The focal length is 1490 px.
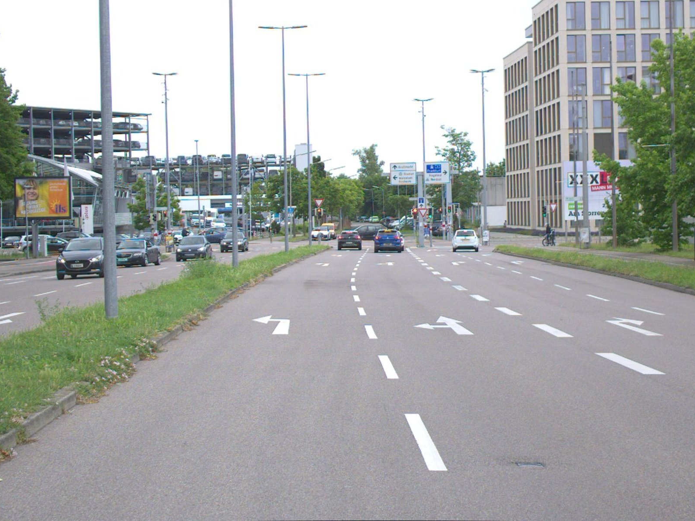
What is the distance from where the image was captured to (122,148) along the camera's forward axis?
22.3m

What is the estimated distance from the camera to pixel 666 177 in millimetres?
67170

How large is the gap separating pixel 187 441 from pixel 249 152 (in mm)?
39351

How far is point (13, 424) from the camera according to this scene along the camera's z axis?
10.4 m

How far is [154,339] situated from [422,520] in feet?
35.9

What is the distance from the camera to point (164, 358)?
1741 centimetres

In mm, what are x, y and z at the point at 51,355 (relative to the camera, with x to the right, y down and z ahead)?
(-3076, 984, 15492)

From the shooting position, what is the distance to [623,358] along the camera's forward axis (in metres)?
18.2

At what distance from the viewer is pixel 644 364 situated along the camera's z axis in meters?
17.5

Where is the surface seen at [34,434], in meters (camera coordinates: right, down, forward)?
(-2.20, 1.22, 10.54)

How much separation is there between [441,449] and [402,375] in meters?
5.38

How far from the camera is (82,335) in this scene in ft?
59.4

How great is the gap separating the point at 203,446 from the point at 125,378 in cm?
422

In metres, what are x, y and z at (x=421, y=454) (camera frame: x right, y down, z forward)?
(0.51, 1.32, 10.16)

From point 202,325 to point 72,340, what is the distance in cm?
564

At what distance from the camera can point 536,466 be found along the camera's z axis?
32.5ft

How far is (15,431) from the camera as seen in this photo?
30.8 ft

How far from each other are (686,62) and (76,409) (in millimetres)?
55396
